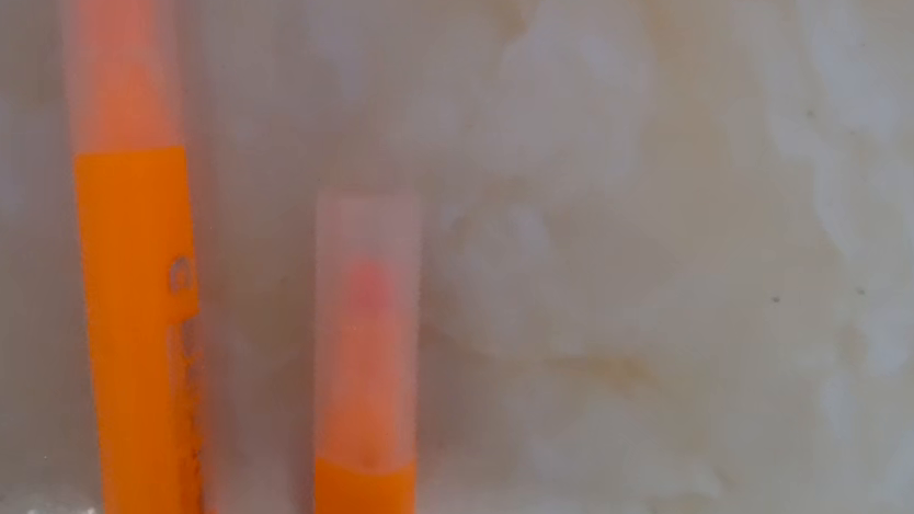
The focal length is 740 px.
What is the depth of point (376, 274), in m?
0.113
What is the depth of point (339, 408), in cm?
11.2
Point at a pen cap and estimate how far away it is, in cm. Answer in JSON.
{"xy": [364, 224], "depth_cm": 11.3}
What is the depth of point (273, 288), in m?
0.113
